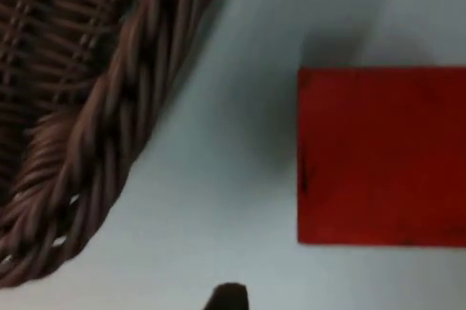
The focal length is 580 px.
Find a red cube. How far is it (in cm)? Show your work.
Position in the image: (391, 136)
Opposite edges: (391, 68), (391, 245)
Apparent size = 245 − 68 = 177 px
Physical size ≈ 4.9 cm
Depth = focal length × physical size / apparent size = 580 × 4.9 / 177 = 16.1 cm
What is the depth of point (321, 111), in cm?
15.9
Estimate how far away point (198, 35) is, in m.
0.21
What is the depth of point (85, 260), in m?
0.22
